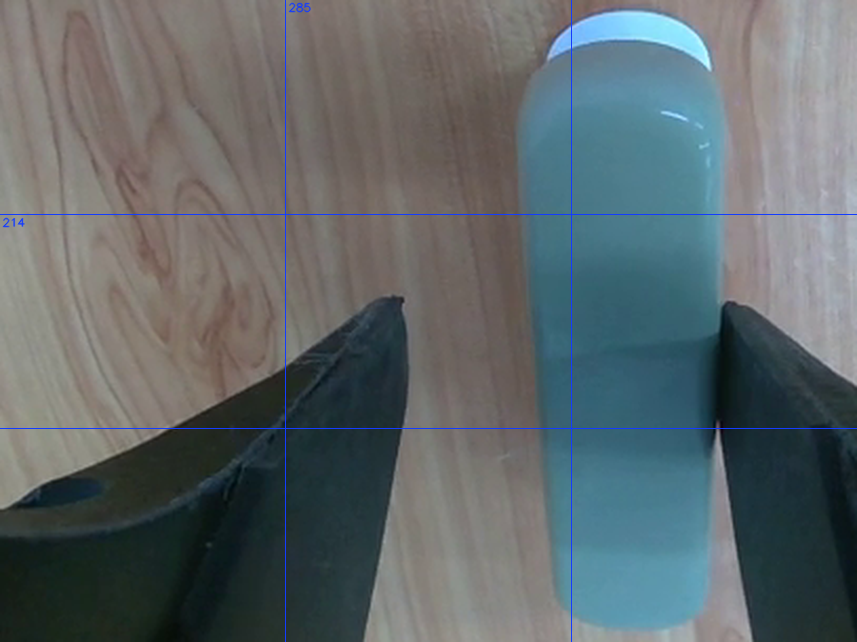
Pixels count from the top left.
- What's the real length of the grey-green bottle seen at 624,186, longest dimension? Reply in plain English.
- 10.7 centimeters or so.
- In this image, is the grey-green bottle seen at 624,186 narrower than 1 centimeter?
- No
